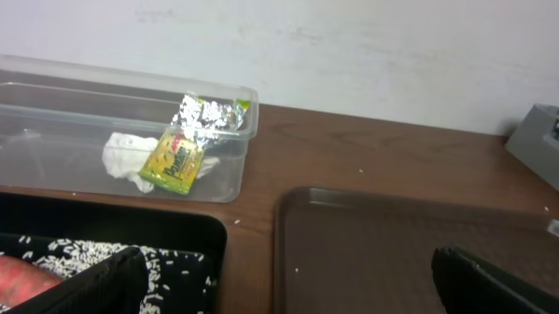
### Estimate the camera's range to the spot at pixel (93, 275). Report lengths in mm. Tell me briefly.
Looks like 77 mm.

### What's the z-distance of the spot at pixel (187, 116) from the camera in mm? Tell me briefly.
Maybe 353 mm.

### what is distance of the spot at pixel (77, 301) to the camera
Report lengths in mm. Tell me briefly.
Maybe 71 mm.

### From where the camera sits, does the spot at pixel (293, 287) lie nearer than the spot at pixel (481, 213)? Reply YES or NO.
YES

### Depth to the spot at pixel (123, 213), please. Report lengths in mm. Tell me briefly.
272 mm, roughly.

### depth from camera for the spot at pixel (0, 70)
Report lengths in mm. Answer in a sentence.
The camera is 365 mm from the spot at pixel (0, 70).

